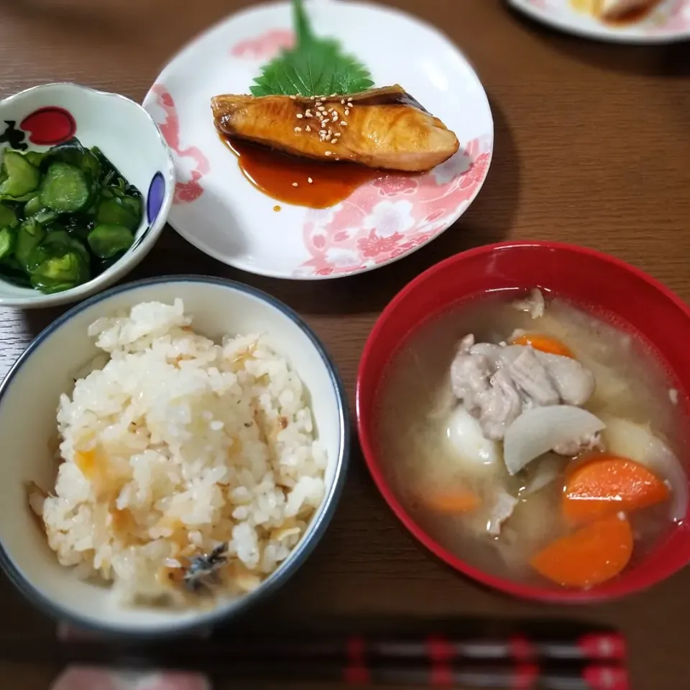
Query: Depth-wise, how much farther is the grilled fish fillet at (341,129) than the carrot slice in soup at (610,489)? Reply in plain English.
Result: Taking the carrot slice in soup at (610,489) as the reference, the grilled fish fillet at (341,129) is farther away by 3.3 inches.
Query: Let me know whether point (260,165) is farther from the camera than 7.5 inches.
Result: yes
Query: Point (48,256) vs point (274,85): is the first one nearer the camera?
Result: yes
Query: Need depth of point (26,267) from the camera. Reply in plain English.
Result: Relative to the camera, point (26,267) sits at a depth of 14.8 inches.
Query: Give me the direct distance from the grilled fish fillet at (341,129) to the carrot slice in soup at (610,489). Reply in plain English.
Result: The distance of the grilled fish fillet at (341,129) from the carrot slice in soup at (610,489) is about 7.8 inches.
